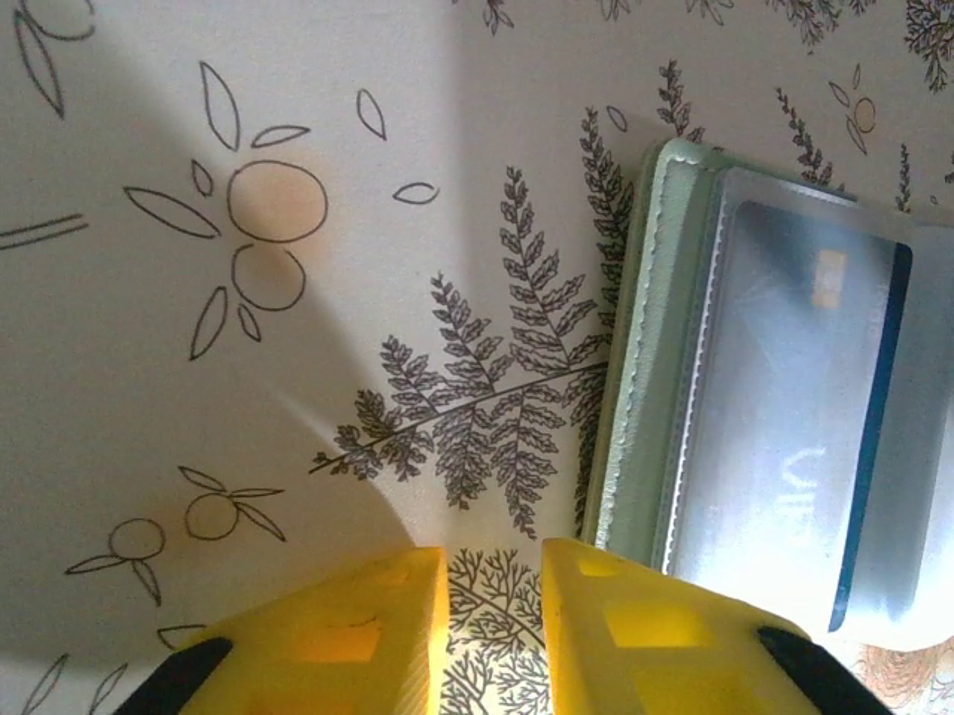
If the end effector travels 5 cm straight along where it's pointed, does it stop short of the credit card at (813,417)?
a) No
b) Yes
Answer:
a
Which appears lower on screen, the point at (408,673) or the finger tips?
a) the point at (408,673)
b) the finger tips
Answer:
a
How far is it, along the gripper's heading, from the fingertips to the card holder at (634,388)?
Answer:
1.8 cm
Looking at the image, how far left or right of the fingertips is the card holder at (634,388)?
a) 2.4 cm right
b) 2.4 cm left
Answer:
a
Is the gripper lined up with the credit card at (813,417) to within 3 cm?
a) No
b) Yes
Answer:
a
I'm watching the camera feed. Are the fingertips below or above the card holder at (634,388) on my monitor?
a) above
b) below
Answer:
b
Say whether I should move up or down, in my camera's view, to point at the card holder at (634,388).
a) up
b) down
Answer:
a
